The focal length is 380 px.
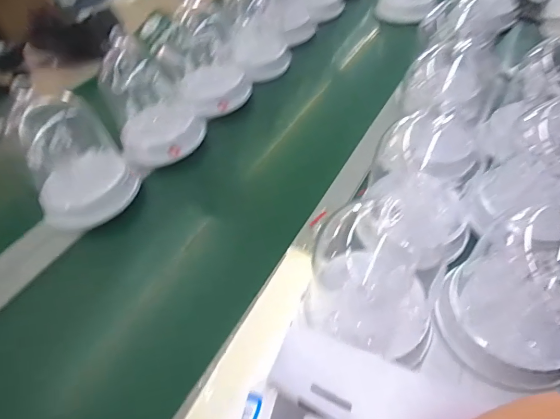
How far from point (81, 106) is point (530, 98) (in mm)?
693

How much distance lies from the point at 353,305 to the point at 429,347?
0.357 feet

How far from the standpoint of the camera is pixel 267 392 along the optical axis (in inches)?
13.56

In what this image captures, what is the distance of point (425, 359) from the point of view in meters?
0.430

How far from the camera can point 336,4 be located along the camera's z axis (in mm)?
1015

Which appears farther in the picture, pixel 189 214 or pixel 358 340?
pixel 189 214

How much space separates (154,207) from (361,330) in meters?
0.446

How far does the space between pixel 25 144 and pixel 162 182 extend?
0.224 metres

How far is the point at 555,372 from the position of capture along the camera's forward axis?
384 mm

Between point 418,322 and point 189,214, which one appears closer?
point 418,322

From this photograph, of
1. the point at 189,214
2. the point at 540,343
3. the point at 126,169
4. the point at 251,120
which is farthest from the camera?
the point at 251,120

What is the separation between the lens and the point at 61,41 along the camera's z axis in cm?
87.3

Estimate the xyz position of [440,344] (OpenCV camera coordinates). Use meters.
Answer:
(0.185, 0.156, 0.439)

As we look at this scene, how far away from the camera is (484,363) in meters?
0.403

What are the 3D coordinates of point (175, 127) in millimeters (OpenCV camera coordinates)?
(-185, -145, 677)

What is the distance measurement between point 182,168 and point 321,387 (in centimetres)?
49.8

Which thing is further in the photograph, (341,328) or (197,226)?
(197,226)

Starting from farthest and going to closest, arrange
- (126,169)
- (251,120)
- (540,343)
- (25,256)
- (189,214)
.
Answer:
(251,120) → (189,214) → (126,169) → (25,256) → (540,343)

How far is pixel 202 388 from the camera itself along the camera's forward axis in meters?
0.422

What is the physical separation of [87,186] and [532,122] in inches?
25.47

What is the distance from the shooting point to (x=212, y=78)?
728 mm

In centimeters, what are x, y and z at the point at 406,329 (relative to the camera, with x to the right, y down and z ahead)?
(13.7, 13.0, 41.3)

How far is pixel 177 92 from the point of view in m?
0.682
